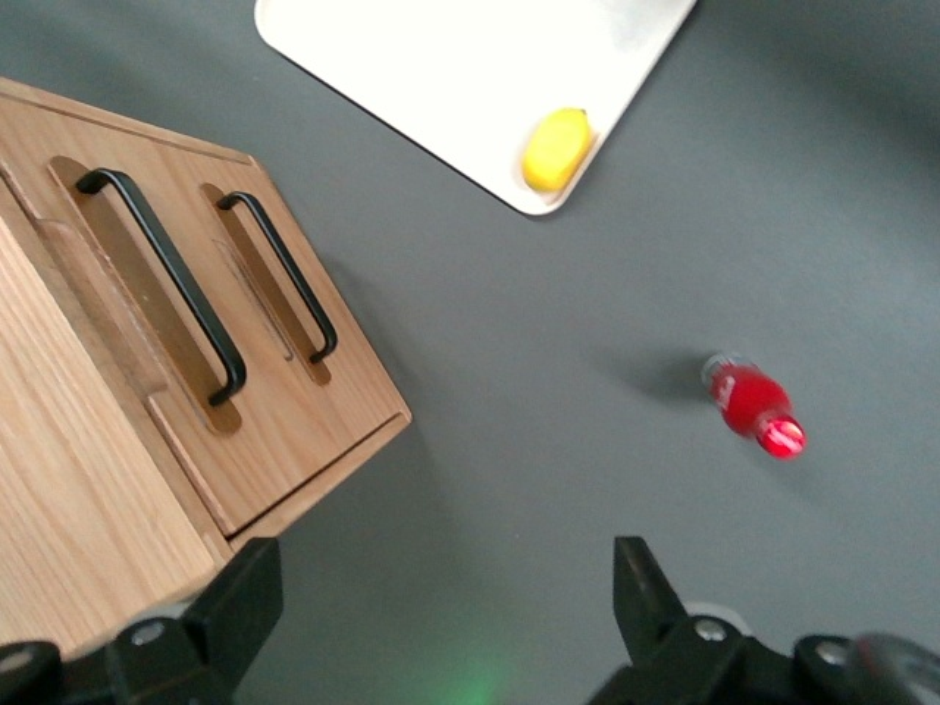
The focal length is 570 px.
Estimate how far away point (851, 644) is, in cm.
9.0
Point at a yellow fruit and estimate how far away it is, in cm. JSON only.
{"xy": [560, 143], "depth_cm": 51.0}
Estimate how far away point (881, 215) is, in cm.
50.7
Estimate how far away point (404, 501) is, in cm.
66.1
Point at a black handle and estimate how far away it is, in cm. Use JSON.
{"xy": [96, 179], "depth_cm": 35.5}
